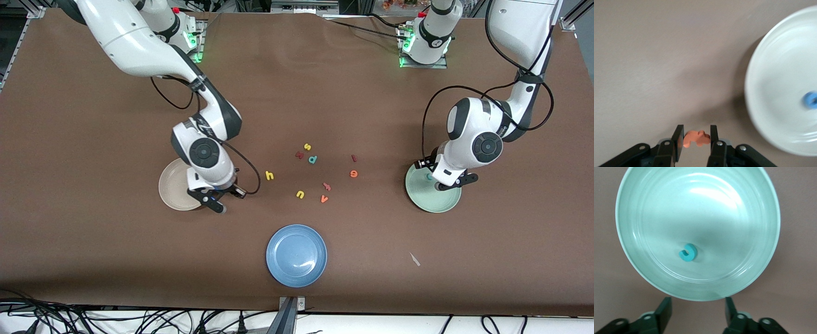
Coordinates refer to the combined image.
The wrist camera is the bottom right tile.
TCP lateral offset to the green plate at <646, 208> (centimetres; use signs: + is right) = -6.7
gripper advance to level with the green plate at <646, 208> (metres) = 0.020
